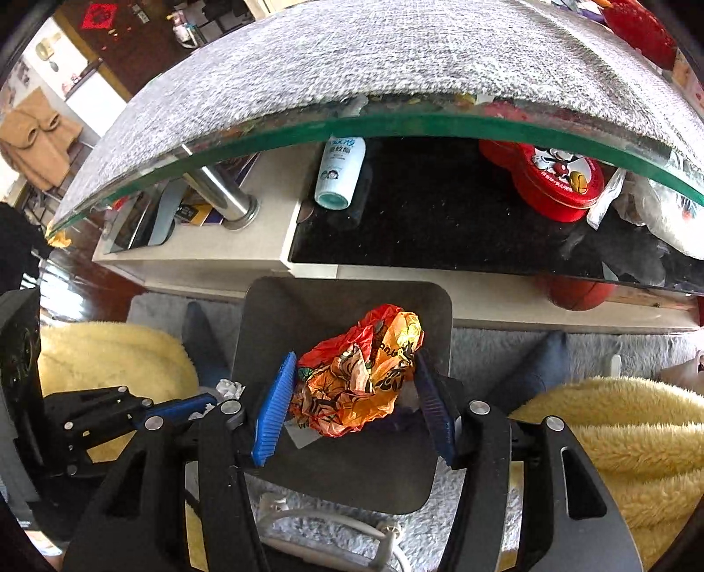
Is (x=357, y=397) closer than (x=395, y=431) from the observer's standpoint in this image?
Yes

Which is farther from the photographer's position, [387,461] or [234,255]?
[234,255]

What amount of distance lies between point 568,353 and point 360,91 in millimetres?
468

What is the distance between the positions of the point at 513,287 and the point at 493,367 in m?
0.129

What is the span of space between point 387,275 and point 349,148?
13.8cm

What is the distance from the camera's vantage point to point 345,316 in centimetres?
22.0

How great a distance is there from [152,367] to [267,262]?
0.812 feet

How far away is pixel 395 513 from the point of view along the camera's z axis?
15.3 cm

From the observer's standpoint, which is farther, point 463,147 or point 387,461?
point 463,147

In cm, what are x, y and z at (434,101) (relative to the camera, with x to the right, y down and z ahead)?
(3.0, -6.7, 7.7)

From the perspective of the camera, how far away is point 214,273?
358 mm

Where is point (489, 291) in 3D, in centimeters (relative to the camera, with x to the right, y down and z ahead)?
(19.8, 0.2, 35.2)

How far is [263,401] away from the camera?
8.1 cm

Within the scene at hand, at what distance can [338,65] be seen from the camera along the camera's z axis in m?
0.099

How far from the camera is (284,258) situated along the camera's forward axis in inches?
10.73

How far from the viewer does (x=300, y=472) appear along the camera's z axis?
0.607 ft

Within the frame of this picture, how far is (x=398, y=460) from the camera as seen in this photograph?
6.73 inches

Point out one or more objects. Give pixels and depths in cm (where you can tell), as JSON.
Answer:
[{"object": "grey cloth", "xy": [396, 57]}, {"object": "crumpled orange wrapper", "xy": [361, 374], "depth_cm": 9.7}, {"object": "white cable", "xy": [330, 519]}, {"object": "wad", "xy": [229, 390]}, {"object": "red tin", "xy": [555, 181], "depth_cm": 18.2}]
